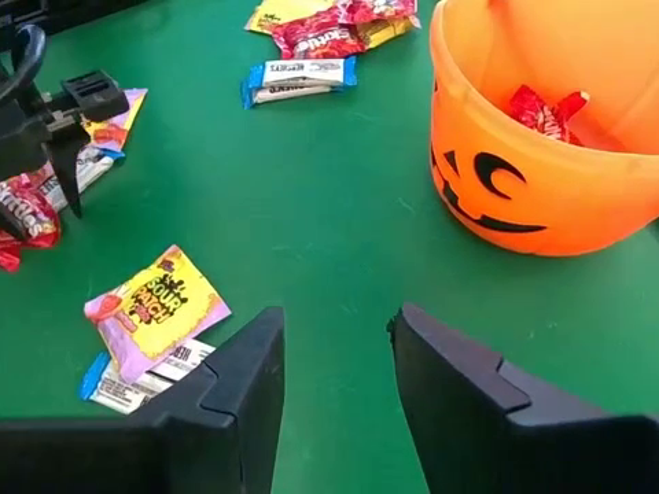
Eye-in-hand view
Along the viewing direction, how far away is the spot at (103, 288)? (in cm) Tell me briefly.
32.5 cm.

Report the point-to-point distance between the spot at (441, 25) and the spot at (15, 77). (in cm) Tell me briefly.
They're about 23.9 cm apart.

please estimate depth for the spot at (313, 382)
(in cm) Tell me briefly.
I'd say 28.9 cm.

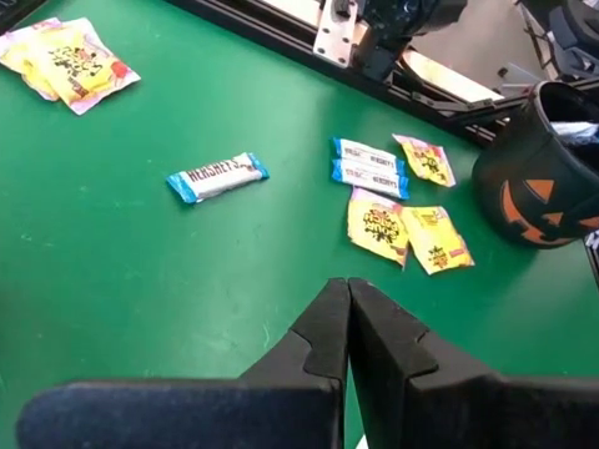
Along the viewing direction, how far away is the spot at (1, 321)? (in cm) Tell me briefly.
25.8 cm.

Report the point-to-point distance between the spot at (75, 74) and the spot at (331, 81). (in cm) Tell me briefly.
They're about 29.8 cm apart.

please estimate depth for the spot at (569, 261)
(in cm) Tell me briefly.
I'd say 50.5 cm.

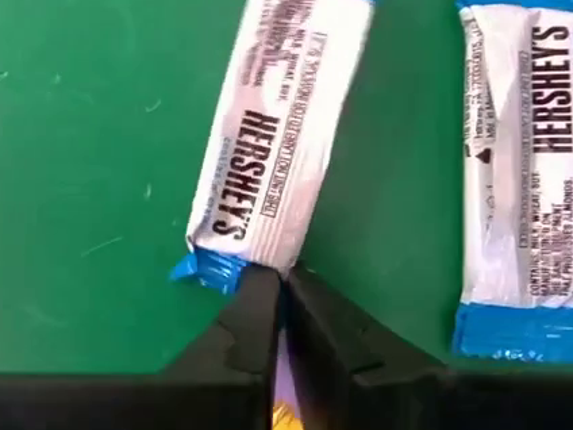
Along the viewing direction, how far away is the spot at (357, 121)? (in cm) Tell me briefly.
11.3 cm.

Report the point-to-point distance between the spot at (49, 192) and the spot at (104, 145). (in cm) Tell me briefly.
They're about 2.0 cm apart.

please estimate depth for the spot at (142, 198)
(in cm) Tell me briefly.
I'd say 11.1 cm.

